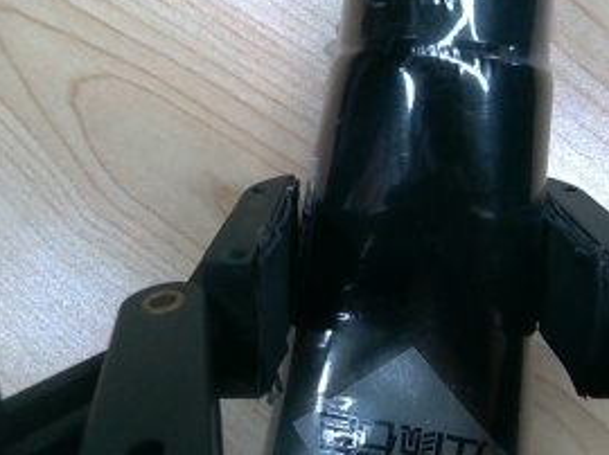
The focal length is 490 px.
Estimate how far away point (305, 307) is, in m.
0.080
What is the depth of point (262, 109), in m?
0.113
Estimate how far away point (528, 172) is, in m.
0.078
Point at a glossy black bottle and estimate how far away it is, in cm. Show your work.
Pixel: (416, 311)
Edge pixels: (315, 172), (538, 207)
Size in the image = √((538 − 315)² + (207 − 172)²) = 226 px
Real size ≈ 3.7 cm
Depth = focal length × real size / size in the image = 490 × 3.7 / 226 = 8.0 cm
